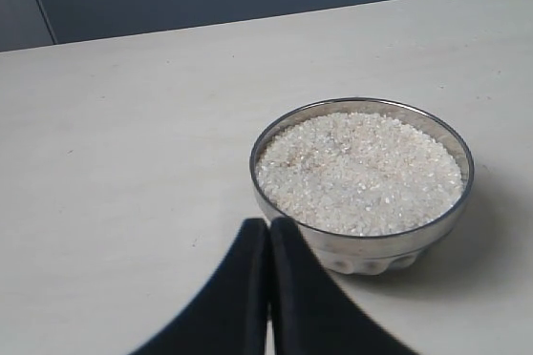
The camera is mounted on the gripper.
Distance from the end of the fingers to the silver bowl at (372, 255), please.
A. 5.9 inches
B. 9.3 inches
A.
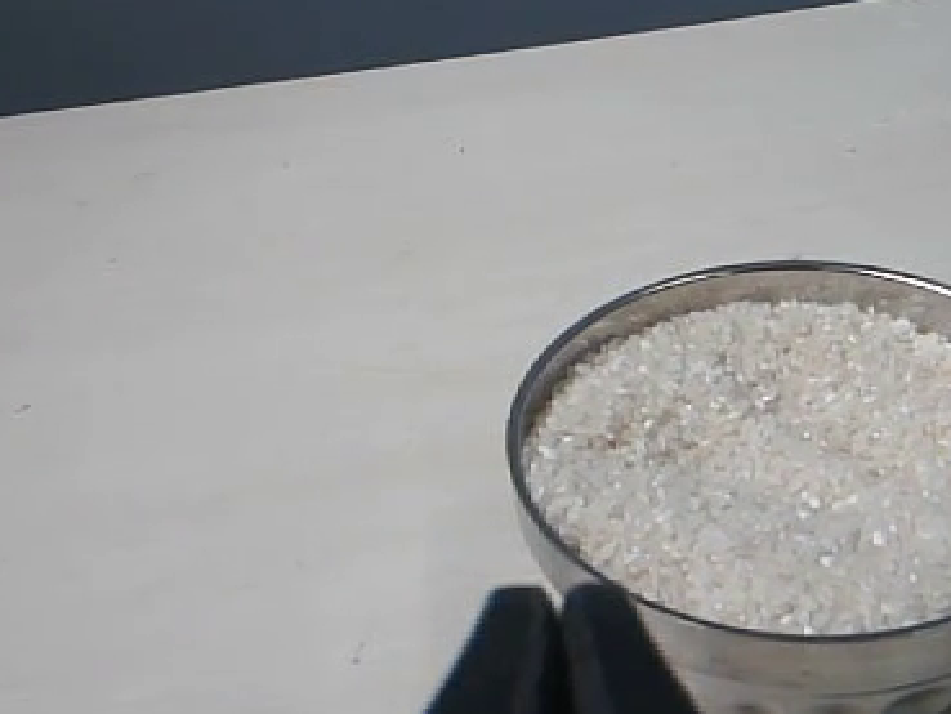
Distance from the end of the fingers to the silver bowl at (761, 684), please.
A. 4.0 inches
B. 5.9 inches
B.
